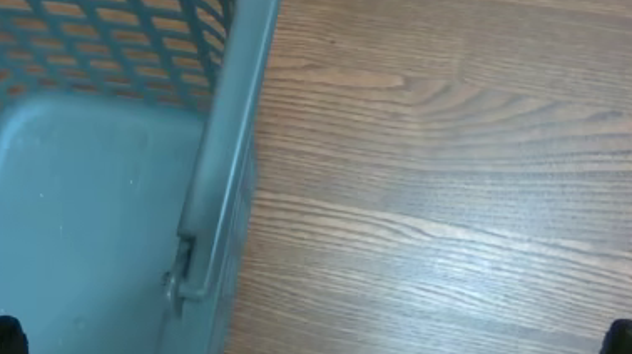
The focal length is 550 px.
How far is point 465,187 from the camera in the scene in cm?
45.6

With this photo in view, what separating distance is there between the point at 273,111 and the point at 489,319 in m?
0.248

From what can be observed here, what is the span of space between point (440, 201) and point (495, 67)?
13.2 cm

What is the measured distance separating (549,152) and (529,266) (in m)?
0.098

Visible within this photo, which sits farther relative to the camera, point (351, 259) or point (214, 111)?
point (351, 259)

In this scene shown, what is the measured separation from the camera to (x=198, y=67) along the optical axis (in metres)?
0.373

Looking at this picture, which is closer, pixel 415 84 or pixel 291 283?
pixel 291 283

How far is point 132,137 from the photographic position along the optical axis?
46.5 cm

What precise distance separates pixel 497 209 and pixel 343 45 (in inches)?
7.71

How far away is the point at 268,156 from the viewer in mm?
470

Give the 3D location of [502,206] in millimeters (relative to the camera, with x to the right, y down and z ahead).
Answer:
(154, 24, 452)

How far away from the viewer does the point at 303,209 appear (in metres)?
0.458

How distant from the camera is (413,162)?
0.463 m

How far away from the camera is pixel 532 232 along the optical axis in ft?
1.464

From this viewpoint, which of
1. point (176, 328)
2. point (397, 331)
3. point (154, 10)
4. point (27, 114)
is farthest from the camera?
point (27, 114)

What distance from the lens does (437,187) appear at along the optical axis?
457mm

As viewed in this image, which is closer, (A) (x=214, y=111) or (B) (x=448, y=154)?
(A) (x=214, y=111)

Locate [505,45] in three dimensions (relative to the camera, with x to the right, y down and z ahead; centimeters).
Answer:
(16.9, -11.8, 48.3)

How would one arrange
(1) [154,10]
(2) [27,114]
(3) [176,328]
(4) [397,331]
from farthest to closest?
(2) [27,114] > (4) [397,331] > (1) [154,10] > (3) [176,328]

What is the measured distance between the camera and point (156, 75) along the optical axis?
401mm

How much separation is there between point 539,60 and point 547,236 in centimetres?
15.5

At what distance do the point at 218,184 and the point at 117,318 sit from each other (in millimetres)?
307

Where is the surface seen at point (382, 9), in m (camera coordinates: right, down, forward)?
(0.061, -0.155, 0.497)
